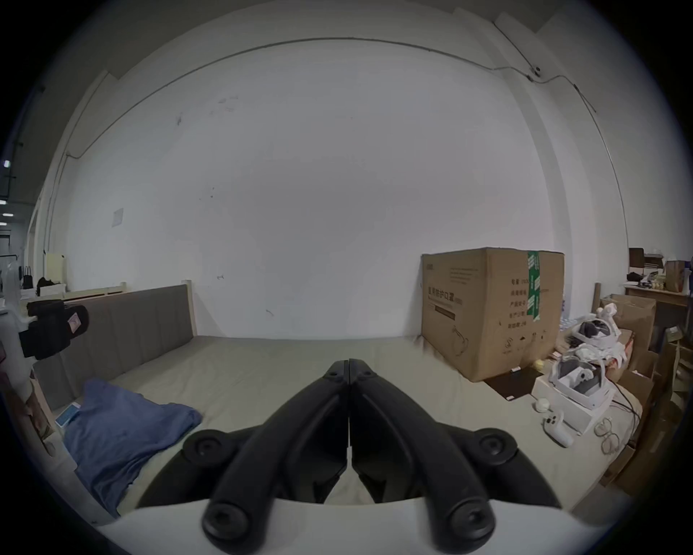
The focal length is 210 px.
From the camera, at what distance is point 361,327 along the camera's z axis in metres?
1.20

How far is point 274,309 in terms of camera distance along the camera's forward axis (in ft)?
3.85

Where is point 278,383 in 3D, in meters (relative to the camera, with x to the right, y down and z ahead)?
(-0.255, 0.395, 0.675)

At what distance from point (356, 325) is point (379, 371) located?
1.450ft

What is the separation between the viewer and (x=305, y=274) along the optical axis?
116.8cm

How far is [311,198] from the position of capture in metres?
1.14

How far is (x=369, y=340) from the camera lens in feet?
3.74

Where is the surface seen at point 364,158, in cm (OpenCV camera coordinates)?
(11.2, -74.4, 113.4)

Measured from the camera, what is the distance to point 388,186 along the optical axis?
3.768 ft

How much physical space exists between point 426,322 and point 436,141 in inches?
48.08

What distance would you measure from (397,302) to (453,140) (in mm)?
1226

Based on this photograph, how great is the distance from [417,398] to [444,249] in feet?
3.01

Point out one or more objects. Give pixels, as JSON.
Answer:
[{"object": "crumpled blue cotton short-sleeved shirt", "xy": [120, 428]}]

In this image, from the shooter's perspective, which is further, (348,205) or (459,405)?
(348,205)

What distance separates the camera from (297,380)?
705 millimetres

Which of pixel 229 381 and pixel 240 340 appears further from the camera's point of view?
pixel 240 340

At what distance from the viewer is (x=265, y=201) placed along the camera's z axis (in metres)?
1.14
